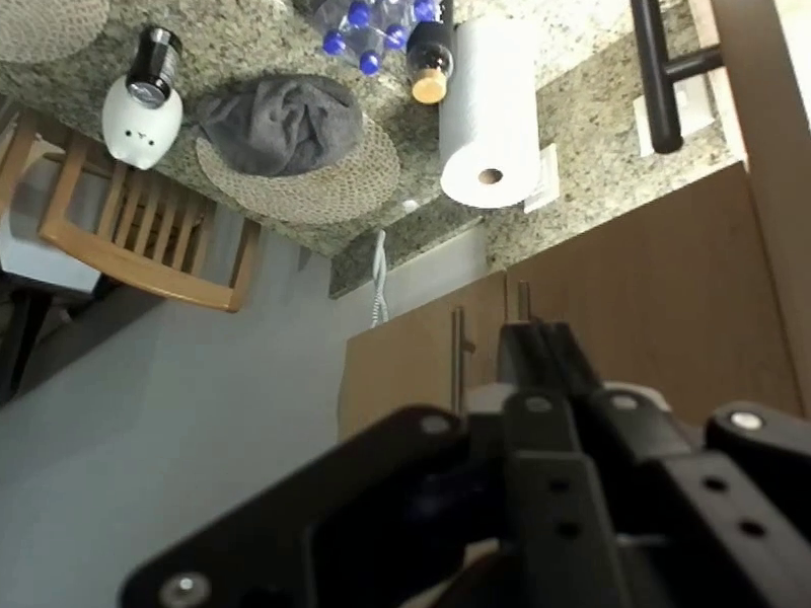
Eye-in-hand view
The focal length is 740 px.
<question>Can I get the width of the paper roll located at (490,104), in cm? Roughly is fine.</question>
<answer>roughly 15 centimetres</answer>
<question>If I'm looking through this camera, how far away is the round woven placemat located at (12,6), in cm? Roughly is fine.</question>
<answer>roughly 109 centimetres</answer>
<question>What length does the paper roll located at (490,104) have, in cm? Roughly is fine.</question>
<answer>roughly 31 centimetres</answer>
<question>Now find how far the round woven placemat located at (12,6) is from the paper roll located at (490,104). In cm, please. Roughly is fine.</question>
<answer>roughly 72 centimetres</answer>
